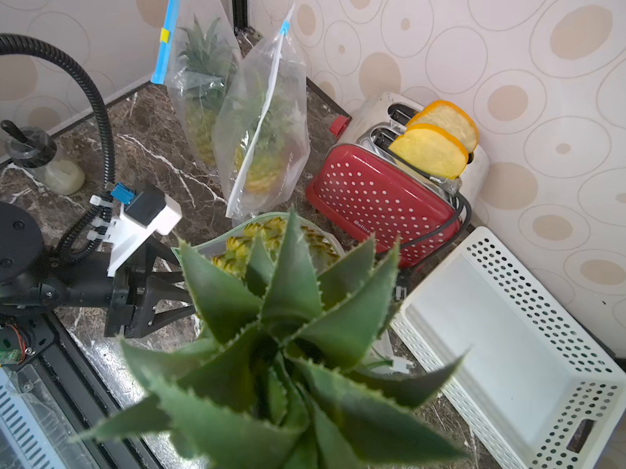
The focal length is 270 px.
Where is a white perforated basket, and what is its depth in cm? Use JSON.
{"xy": [537, 385], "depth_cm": 51.7}
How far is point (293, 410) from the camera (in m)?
0.074
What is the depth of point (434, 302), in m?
0.548
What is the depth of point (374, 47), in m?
0.571
